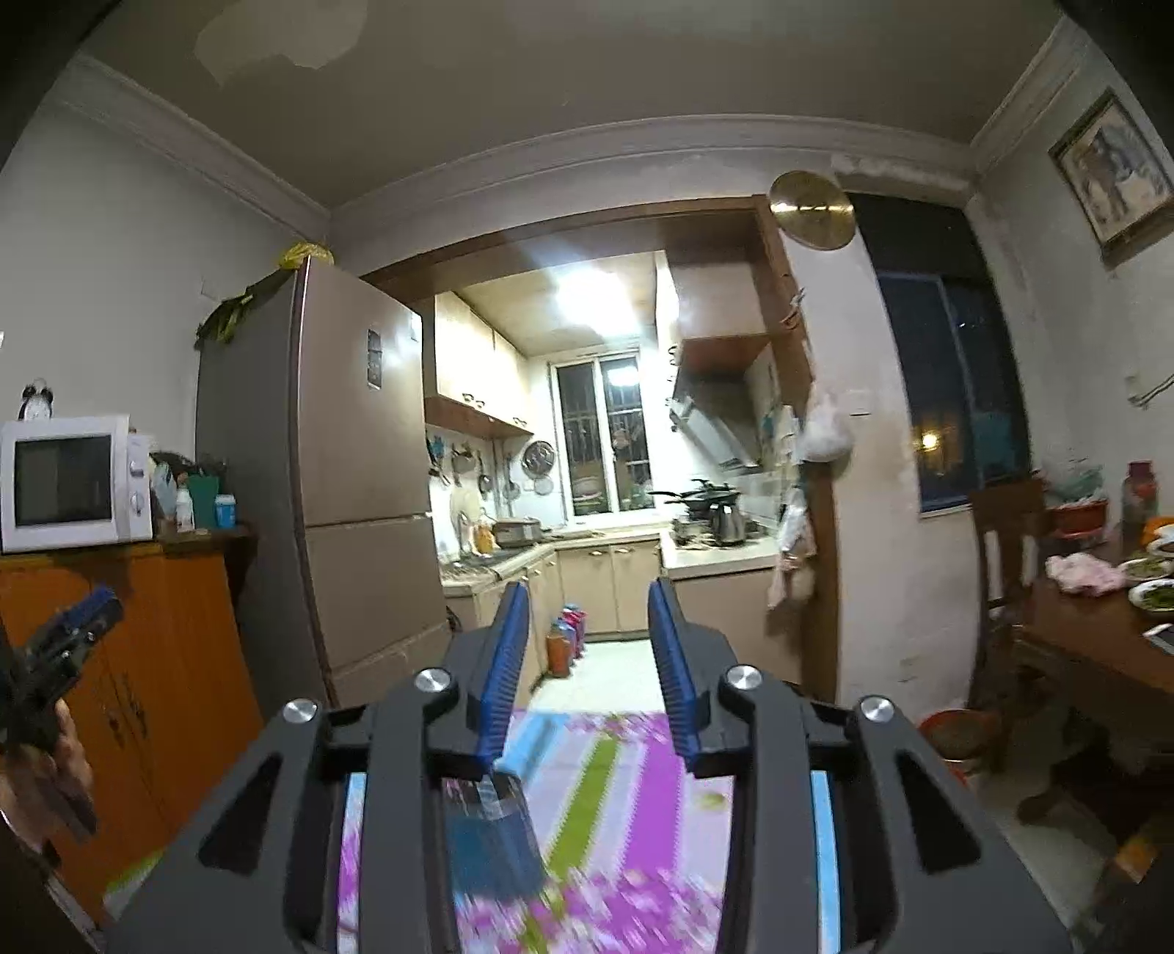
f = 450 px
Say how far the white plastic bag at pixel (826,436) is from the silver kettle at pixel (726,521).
They're about 83.6 centimeters apart.

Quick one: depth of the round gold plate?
131.7 centimeters from the camera.

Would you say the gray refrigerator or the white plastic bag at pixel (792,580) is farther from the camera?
The white plastic bag lies farther out.

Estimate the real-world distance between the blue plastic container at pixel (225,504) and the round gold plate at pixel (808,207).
approx 209.5 centimeters

